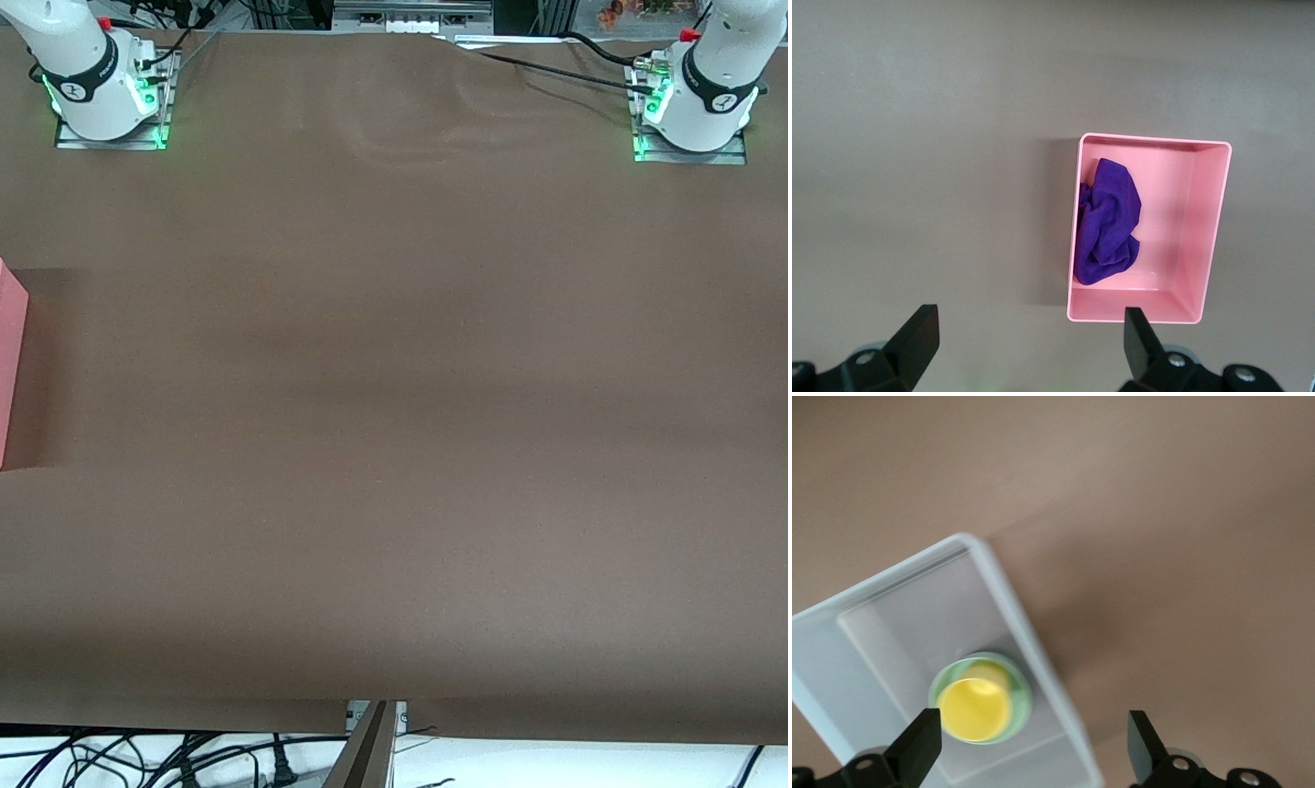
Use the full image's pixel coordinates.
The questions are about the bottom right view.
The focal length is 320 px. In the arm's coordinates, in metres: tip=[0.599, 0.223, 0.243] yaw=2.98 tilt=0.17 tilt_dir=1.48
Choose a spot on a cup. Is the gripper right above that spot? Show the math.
Cup: pixel (976, 709)
Spot straight below the gripper: (1044, 596)
Gap right in the picture: about -0.075 m
Gap up in the picture: about -0.099 m
Picture right, in the arm's axes = (cos(yaw), sin(yaw)) = (cos(2.98), sin(2.98)) = (-0.987, 0.161)
Picture up, in the arm's axes = (-sin(yaw), cos(yaw)) = (-0.161, -0.987)
Move = gap right * picture right + gap up * picture up = -0.075 * (-0.987, 0.161) + (-0.099) * (-0.161, -0.987) = (0.090, 0.086) m
Target = tip + move = (0.599, 0.223) + (0.090, 0.086) = (0.689, 0.309) m
Length of the move = sqrt(0.090^2 + 0.086^2) = 0.124 m
Lined up (within 0.02 m)? 0.124 >= 0.02, so no
